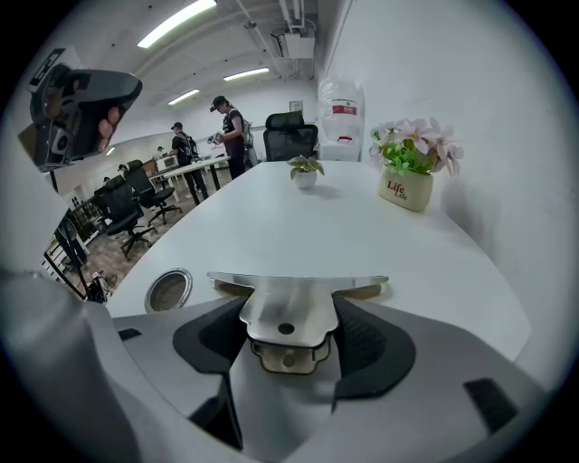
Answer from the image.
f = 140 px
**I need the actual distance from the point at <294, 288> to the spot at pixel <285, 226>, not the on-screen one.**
0.12 m

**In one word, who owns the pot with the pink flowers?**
Unknown

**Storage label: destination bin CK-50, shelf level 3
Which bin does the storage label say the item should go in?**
The label says it should go in bin CK-50.

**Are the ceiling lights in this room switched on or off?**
Switched on

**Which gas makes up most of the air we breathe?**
Nitrogen

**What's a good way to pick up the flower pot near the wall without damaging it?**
Grip the pot, not the petals

